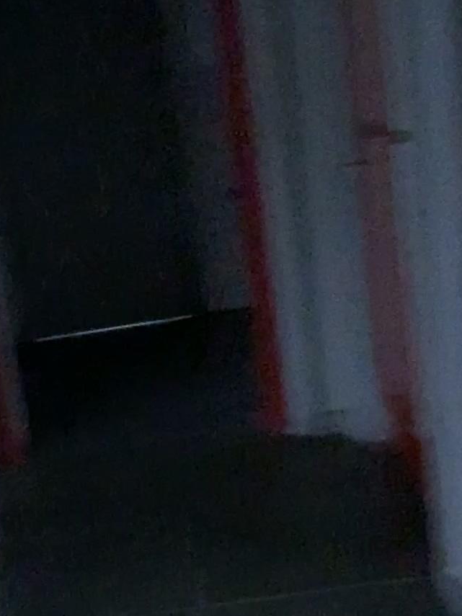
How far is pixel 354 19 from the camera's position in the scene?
3.66 m

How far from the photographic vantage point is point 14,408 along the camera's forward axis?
4483 millimetres

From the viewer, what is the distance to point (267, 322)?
14.3 feet

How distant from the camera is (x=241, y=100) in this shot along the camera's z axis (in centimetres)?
418

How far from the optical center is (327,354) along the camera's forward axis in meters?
4.25

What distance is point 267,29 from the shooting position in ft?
13.5

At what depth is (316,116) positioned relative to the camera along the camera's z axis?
408cm

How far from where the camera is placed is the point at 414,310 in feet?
10.0

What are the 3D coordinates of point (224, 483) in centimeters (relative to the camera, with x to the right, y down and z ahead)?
(-2, 60, 390)

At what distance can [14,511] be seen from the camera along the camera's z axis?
154 inches

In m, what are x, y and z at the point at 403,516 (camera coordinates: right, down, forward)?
(0.51, 0.62, 3.45)

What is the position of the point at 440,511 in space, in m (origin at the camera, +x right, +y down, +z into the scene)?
(0.54, 0.53, 3.00)
